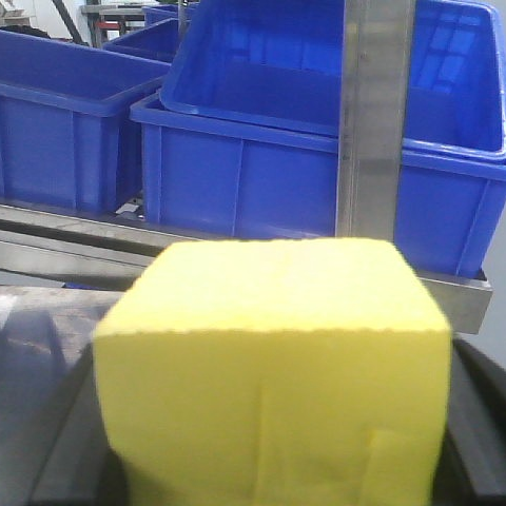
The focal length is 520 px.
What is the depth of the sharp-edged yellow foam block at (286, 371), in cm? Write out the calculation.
Actual size ≈ 5.3 cm
Endpoints: (96, 371), (449, 371)
Apparent size = 449 − 96 = 353 px
Depth = focal length × actual size / apparent size = 520 × 5.3 / 353 = 7.8 cm
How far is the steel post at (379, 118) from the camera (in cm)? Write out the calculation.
Actual size ≈ 6.1 cm
Endpoints: (340, 116), (403, 120)
Apparent size = √((403 − 340)² + (120 − 116)²) = 63 px
Depth = focal length × actual size / apparent size = 520 × 6.1 / 63 = 50.3 cm
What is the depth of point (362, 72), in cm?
49.6
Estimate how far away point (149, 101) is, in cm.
63.0
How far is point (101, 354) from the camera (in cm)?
7.8
